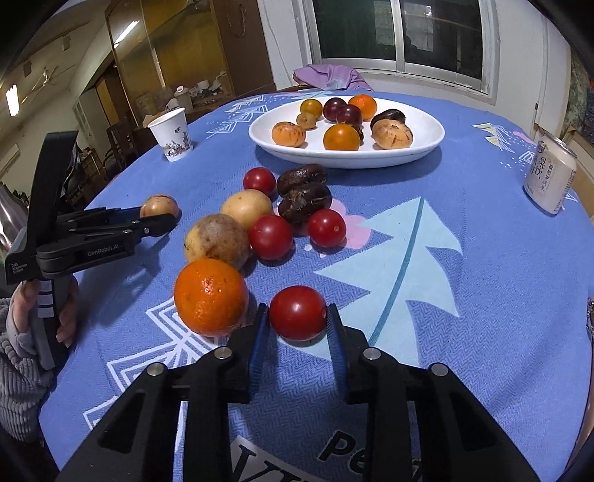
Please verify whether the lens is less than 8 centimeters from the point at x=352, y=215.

No

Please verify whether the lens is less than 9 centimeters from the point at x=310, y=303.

No

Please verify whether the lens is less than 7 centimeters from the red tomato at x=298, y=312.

No

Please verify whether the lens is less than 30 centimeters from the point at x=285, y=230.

Yes

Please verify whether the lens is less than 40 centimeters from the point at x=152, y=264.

Yes

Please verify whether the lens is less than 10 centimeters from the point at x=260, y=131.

No

